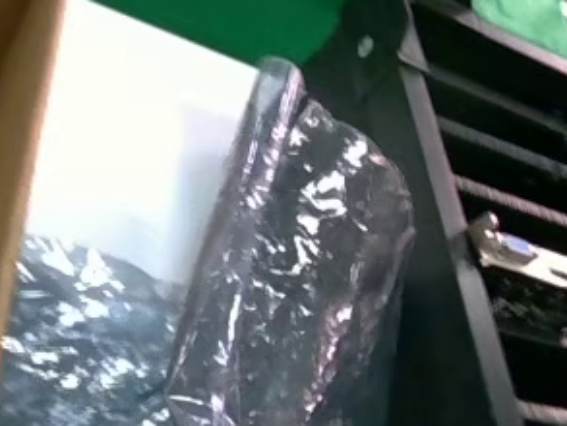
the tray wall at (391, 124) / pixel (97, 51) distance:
0.22 meters
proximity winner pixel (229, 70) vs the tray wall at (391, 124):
the tray wall at (391, 124)
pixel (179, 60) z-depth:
0.52 meters
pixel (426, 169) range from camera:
0.33 meters
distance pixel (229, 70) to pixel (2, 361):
0.30 meters
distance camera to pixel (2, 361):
0.32 meters
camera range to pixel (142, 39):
0.51 meters
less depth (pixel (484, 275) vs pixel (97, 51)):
pixel (484, 275)
